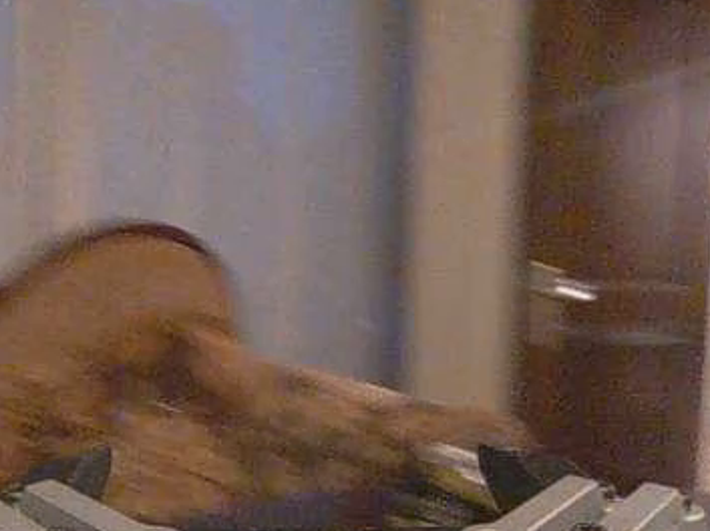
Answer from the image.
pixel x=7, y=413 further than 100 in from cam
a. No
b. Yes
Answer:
a. No
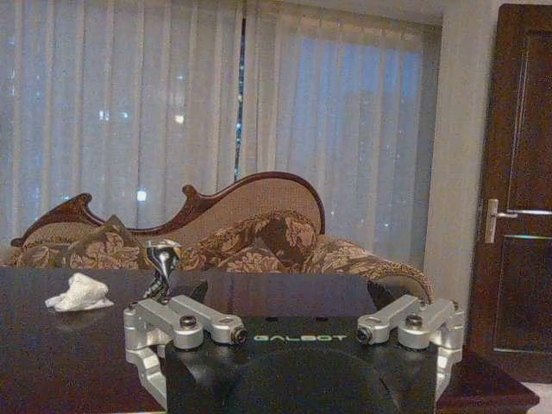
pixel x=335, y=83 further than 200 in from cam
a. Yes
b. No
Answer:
b. No
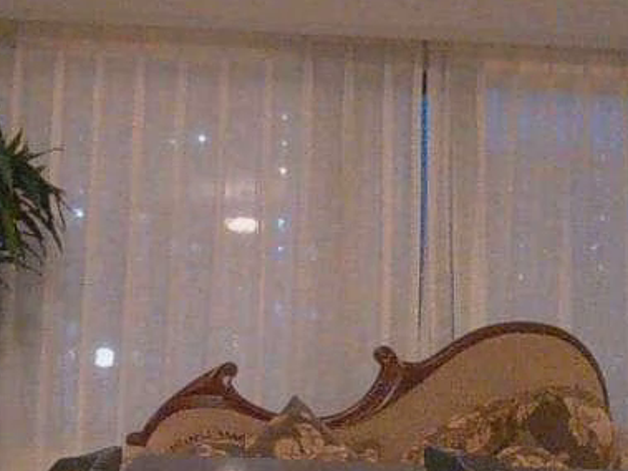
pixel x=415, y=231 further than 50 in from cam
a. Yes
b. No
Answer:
a. Yes
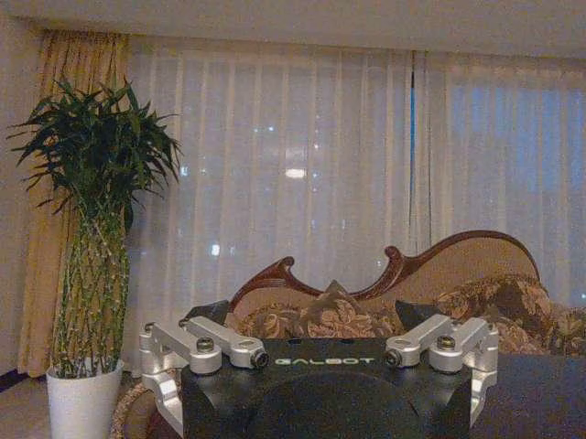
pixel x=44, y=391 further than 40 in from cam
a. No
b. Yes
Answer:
b. Yes
